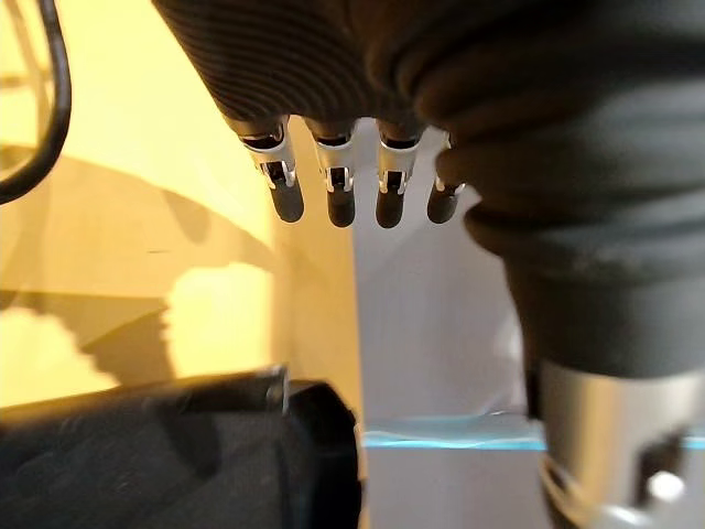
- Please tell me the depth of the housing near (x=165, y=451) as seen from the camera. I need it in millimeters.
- Roughly 118 mm from the viewpoint.
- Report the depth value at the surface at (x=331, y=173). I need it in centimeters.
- Maybe 14.4 cm.
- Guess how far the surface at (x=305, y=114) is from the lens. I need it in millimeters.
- Around 91 mm.
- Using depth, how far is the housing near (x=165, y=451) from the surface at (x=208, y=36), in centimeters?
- It comes to 12.7 cm.
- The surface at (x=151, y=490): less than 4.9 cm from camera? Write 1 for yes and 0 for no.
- 0
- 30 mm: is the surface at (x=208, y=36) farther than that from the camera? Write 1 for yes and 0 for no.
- 1
